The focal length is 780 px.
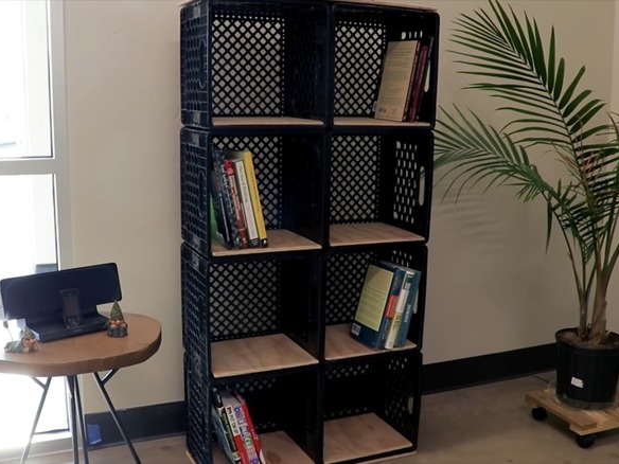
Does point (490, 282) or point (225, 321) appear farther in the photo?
point (490, 282)

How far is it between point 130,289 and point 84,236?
0.82 feet

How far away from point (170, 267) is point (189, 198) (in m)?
0.32

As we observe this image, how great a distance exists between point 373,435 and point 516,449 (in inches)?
20.6

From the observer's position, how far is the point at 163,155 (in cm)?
270

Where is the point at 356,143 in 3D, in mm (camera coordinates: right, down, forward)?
(177, -332, 2907)

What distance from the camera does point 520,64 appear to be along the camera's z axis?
3.04 meters

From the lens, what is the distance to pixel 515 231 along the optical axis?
11.1 feet

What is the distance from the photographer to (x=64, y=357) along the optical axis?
208 centimetres

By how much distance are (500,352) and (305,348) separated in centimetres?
119

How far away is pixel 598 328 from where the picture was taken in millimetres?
2942

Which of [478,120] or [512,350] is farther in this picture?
[512,350]

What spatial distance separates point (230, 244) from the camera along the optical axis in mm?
2413

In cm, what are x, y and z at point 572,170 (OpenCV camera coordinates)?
(102, -24, 297)

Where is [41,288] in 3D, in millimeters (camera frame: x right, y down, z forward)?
(-763, 162, 2227)

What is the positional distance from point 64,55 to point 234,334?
1.12m

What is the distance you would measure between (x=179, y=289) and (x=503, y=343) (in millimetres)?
1522

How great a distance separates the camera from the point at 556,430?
2978 millimetres

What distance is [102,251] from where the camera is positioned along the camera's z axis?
105 inches

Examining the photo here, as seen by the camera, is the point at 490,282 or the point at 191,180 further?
the point at 490,282

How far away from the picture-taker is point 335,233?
269 cm
